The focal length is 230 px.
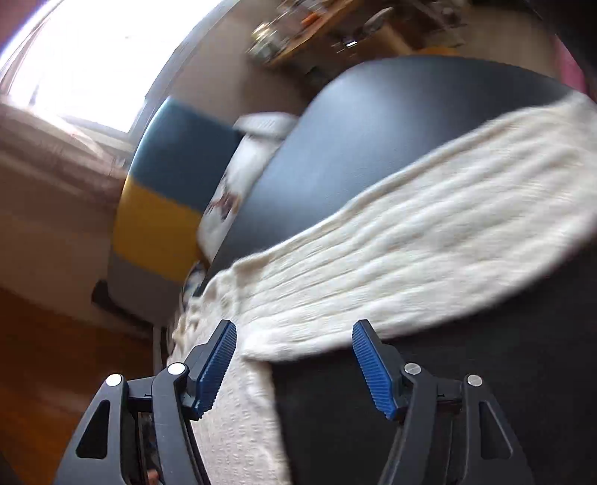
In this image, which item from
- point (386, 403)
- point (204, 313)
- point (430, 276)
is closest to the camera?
point (386, 403)

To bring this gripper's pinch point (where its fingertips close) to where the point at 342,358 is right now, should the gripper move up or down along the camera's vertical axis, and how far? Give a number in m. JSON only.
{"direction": "down", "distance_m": 0.042}

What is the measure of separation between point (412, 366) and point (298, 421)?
0.513ft

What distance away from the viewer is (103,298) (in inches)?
40.46

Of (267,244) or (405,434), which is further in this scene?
(267,244)

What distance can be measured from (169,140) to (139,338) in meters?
1.508

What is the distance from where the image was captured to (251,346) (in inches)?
9.77

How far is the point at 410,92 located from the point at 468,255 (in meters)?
0.194

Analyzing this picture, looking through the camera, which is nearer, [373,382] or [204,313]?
[373,382]

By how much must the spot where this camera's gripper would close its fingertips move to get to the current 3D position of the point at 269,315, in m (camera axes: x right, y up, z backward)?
(-0.028, -0.025, -0.119)

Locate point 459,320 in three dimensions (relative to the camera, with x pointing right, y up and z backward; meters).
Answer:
(0.100, -0.037, -0.109)

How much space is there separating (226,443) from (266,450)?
0.312 feet

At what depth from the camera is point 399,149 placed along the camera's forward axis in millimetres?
179

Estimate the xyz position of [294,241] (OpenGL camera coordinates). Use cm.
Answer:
(0.1, 2.0, -25.1)

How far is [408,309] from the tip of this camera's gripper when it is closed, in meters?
0.075

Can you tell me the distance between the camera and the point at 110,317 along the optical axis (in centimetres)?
127.1

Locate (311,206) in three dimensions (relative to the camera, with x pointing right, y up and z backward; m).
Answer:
(0.020, 0.060, -0.257)

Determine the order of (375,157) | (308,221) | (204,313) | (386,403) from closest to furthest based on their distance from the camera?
(386,403) < (375,157) < (308,221) < (204,313)

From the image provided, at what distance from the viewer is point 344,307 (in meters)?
0.179

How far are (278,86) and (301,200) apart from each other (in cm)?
104.9

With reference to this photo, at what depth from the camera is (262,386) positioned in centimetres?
21.9

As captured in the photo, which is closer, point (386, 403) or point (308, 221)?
point (386, 403)

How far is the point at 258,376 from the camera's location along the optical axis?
22.8 cm

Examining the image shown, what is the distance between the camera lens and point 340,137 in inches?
9.94

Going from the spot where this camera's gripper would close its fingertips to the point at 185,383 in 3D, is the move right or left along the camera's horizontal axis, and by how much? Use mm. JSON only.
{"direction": "left", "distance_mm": 40}

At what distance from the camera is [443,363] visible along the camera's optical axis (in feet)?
0.357

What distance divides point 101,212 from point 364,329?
1.410 metres
